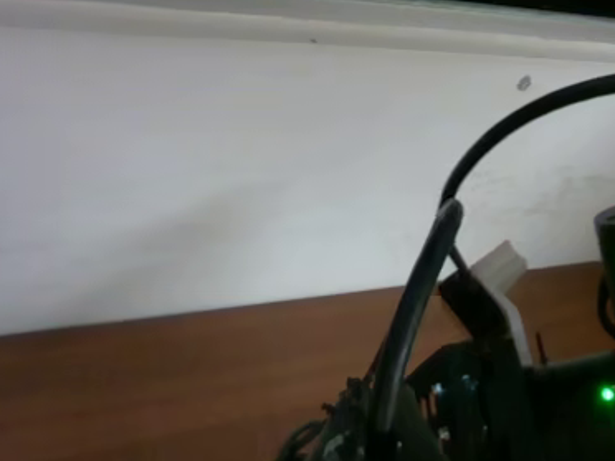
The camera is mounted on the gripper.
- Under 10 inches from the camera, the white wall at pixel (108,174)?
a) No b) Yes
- a
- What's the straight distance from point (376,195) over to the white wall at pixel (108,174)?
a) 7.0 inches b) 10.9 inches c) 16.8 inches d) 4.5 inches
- b
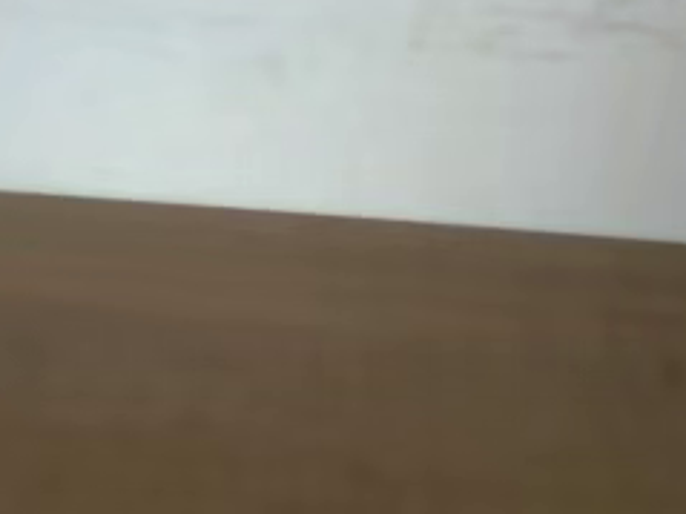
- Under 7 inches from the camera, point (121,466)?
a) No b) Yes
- a
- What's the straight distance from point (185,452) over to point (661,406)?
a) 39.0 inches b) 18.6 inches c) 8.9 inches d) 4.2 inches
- c
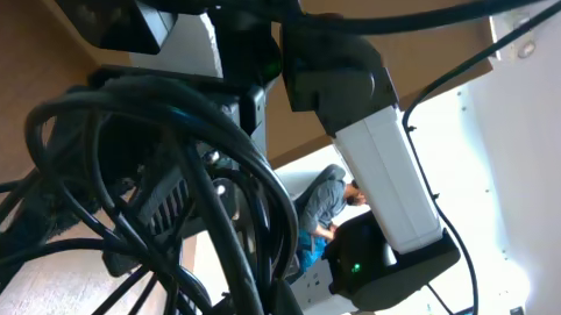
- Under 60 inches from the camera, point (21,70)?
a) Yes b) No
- a
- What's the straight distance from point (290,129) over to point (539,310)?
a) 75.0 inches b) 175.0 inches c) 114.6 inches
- b
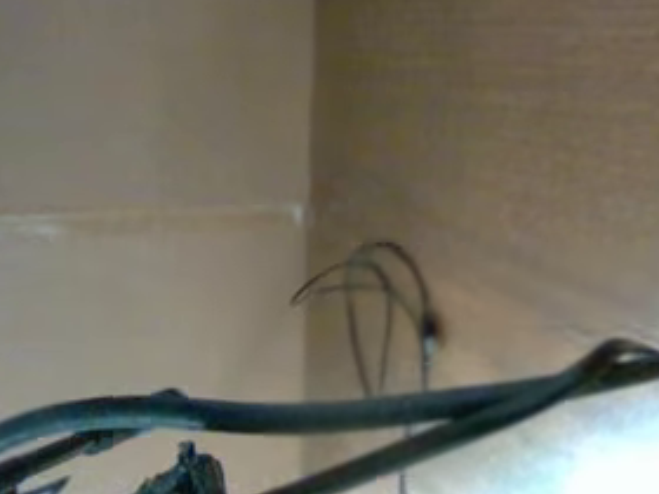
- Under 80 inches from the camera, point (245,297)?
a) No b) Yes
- b
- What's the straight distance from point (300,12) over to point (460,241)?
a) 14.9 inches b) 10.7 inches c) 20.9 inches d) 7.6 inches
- a
